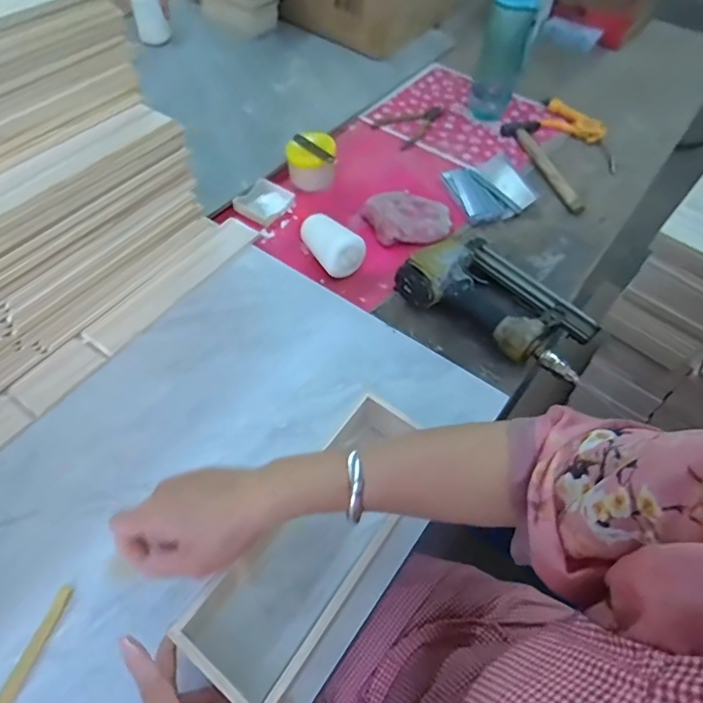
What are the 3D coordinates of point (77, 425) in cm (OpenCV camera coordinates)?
(-30.4, 8.2, 56.2)

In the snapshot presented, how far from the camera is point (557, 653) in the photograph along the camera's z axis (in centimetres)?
27.3

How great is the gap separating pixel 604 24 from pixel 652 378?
947mm

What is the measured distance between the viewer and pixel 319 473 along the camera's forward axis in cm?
37.3

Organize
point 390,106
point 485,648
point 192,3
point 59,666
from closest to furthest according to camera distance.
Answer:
point 59,666, point 485,648, point 390,106, point 192,3

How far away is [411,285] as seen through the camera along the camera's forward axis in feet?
2.163

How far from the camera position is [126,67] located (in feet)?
1.848

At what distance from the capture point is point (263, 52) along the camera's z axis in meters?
1.085

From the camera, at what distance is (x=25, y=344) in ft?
1.892

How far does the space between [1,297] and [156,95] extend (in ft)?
2.013

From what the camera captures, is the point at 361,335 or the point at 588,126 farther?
the point at 588,126

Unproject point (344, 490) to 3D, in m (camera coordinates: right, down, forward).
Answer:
(-0.005, 0.101, 0.368)

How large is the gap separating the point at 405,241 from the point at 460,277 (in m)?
0.130

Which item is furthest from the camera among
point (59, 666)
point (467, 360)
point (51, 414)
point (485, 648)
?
point (467, 360)

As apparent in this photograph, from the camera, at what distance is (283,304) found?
0.652 metres

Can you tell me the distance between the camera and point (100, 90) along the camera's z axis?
1.830ft

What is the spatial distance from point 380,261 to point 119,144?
36.5 centimetres

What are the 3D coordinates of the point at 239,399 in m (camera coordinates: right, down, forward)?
(-0.128, 0.055, 0.581)

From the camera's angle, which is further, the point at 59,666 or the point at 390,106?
the point at 390,106

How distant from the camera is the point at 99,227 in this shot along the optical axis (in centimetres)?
60.4

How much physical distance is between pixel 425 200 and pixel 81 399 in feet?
1.897

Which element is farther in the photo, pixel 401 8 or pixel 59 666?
pixel 401 8

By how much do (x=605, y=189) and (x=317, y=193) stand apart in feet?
1.558
